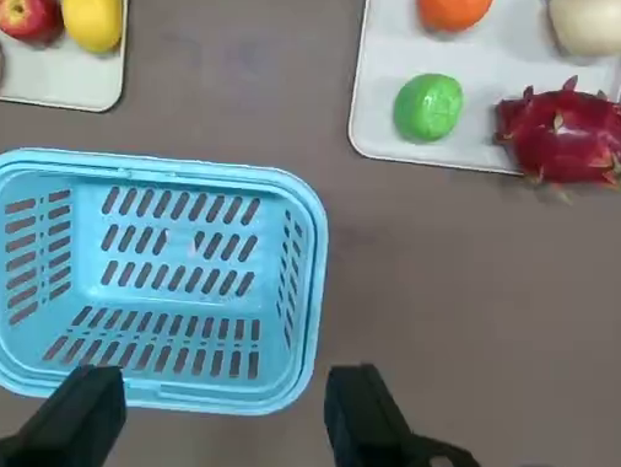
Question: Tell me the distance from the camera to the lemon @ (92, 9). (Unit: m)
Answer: 0.489 metres

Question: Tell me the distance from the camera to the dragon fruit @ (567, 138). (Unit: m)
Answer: 0.476 metres

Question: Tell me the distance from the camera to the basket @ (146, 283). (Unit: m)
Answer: 0.612 metres

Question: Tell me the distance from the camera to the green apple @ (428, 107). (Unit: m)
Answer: 0.492 metres

